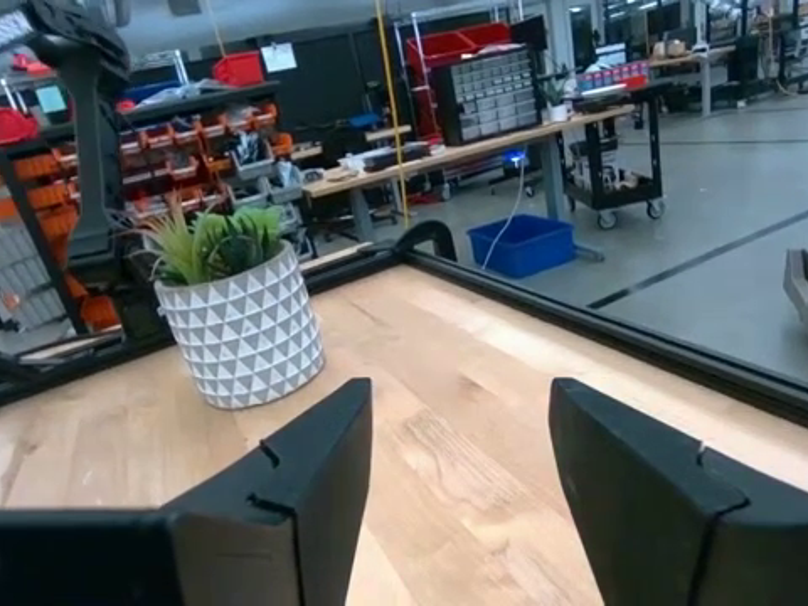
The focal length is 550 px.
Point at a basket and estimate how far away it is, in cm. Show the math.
Location: (238, 69)
Edge pixels: (212, 74), (261, 66)
Span in the image = sqrt((261 - 212)^2 + (74 - 66)^2) = 50 px
True span: about 19.3 cm
Depth = focal length * true span / span in the image = 550 * 19.3 / 50 = 212.3 cm
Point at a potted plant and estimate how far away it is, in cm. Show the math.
Location: (229, 287)
Edge pixels: (206, 213), (266, 401)
Span in the image = sqrt((266 - 206)^2 + (401 - 213)^2) = 197 px
True span: about 17.6 cm
Depth = focal length * true span / span in the image = 550 * 17.6 / 197 = 49.1 cm
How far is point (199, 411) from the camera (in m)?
0.514
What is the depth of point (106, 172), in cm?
66.2
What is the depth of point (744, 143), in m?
4.299
